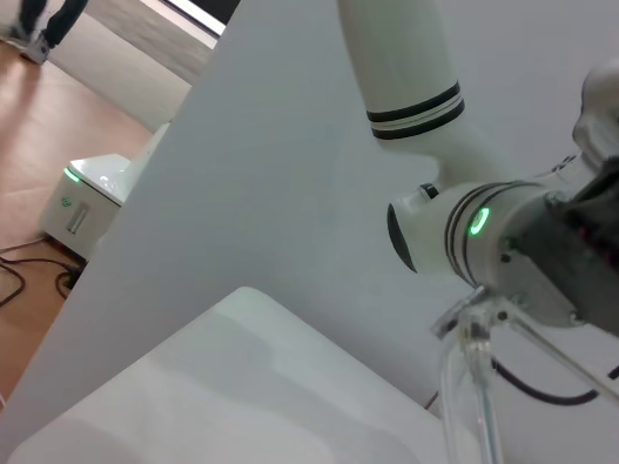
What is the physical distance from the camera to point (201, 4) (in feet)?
16.377

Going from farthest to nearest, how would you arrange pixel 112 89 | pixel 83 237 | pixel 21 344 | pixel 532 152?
pixel 112 89
pixel 83 237
pixel 21 344
pixel 532 152

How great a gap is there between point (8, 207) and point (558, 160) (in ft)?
6.385

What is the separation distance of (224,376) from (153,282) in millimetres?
272

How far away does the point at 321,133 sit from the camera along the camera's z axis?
688mm

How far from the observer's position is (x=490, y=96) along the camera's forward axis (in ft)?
2.112

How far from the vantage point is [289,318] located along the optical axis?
676 millimetres

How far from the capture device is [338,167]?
68.8 cm

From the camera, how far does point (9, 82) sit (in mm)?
3205

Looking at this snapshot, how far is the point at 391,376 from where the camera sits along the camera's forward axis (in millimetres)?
708

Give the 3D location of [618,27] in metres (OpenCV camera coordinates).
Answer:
(0.265, -0.175, 0.610)

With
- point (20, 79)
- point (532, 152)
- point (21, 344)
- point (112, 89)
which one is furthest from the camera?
point (112, 89)

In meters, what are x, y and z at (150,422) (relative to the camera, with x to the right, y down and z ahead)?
(-0.093, 0.111, 0.421)

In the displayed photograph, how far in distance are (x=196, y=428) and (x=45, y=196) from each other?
2.161 m

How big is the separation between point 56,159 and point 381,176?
2.349 m

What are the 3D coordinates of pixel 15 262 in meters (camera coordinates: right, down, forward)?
(-0.799, 0.083, 1.961)

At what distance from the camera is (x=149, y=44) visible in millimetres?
5060

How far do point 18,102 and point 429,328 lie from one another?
9.153 ft

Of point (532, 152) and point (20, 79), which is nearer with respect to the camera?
point (532, 152)

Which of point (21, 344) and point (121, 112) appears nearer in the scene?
point (21, 344)

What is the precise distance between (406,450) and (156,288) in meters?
0.321

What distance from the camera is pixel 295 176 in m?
0.701

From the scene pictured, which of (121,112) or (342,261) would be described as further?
(121,112)
